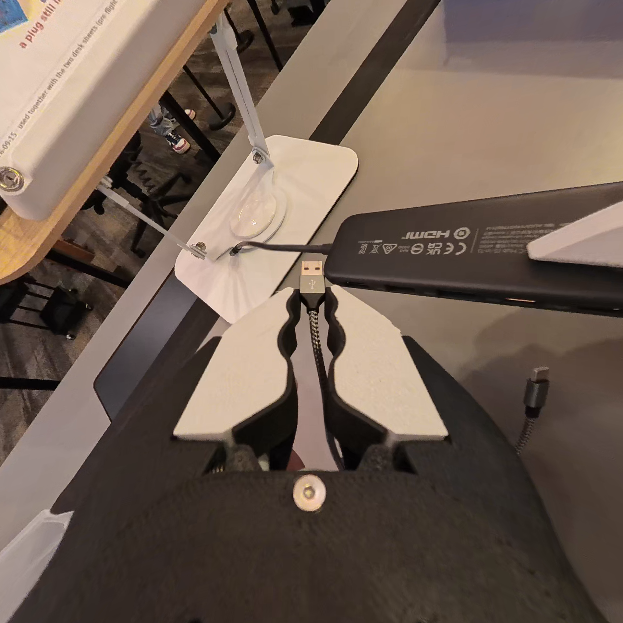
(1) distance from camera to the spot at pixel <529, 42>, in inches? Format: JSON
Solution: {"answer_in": 9.4}
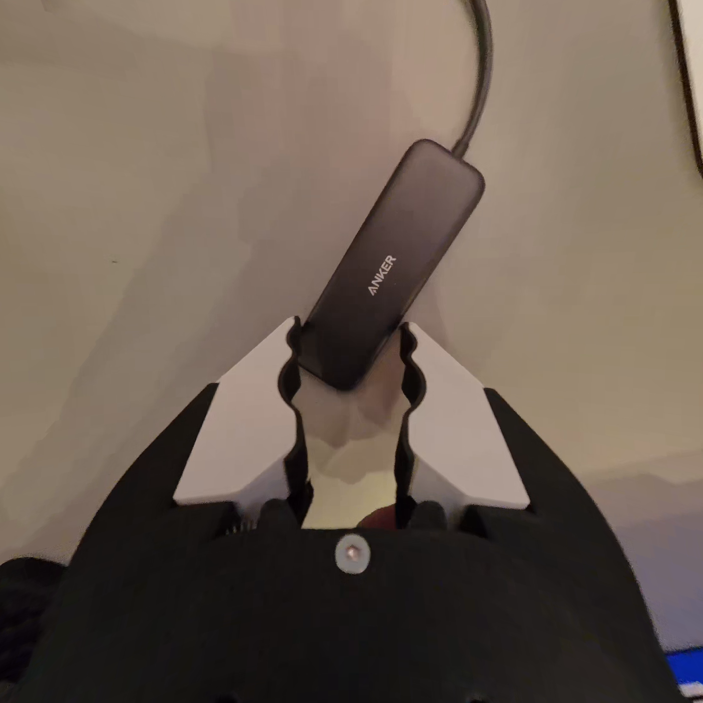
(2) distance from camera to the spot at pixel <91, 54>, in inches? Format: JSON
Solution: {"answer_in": 5.6}
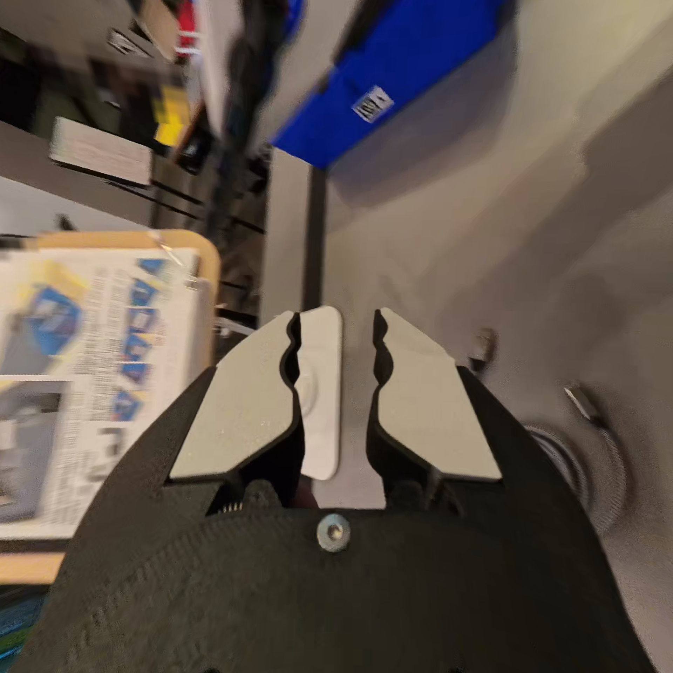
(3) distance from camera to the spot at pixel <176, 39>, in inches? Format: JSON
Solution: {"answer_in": 74.0}
